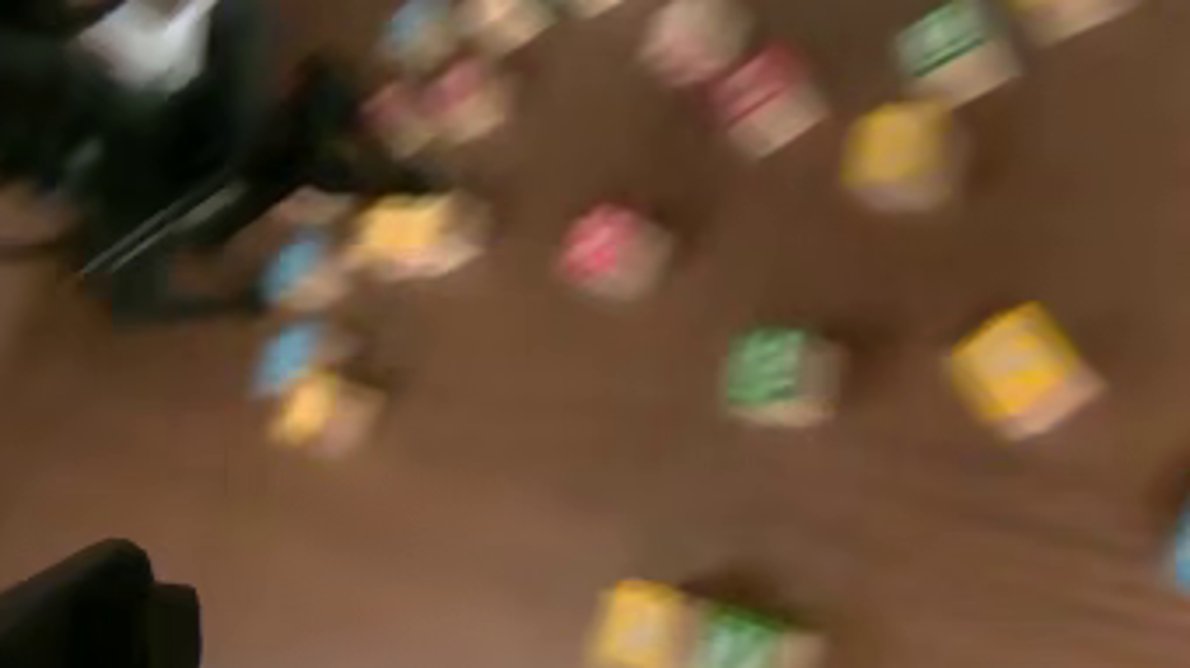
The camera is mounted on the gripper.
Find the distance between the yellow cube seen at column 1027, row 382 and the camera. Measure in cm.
39.2cm
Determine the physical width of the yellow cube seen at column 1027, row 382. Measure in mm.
39mm
